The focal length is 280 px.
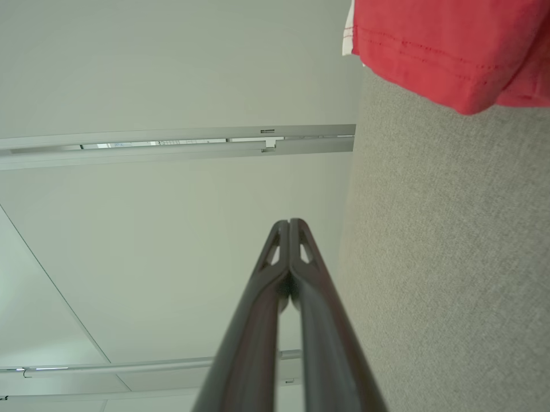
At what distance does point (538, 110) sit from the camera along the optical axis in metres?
0.123

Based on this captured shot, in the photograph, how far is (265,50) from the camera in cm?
61.2

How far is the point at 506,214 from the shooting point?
14.3 cm

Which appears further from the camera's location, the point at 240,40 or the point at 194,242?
the point at 194,242

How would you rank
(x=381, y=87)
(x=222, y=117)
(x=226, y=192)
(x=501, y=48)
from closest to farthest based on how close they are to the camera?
(x=501, y=48), (x=381, y=87), (x=222, y=117), (x=226, y=192)

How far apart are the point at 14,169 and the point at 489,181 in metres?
0.941

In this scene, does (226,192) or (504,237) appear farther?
(226,192)

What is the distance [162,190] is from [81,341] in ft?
2.560

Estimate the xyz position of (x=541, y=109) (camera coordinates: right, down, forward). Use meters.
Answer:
(0.120, -0.044, 0.121)

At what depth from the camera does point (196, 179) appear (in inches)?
29.87

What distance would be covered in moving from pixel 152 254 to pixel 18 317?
1.914 feet

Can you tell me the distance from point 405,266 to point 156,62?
2.063ft

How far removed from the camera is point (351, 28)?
187 mm

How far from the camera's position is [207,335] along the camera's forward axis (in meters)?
1.132

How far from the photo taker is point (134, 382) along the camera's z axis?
49.36 inches

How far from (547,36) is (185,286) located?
1020 mm

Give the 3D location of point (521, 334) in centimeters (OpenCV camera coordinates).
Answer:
(12.5, 6.5, 13.8)

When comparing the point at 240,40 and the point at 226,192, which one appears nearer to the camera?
the point at 240,40

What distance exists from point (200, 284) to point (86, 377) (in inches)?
30.18

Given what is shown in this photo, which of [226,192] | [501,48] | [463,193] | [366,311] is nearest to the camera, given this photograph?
[501,48]

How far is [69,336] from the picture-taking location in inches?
41.84

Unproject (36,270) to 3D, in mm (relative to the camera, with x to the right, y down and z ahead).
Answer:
(-732, 201, 875)

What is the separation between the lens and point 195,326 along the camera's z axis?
3.582ft
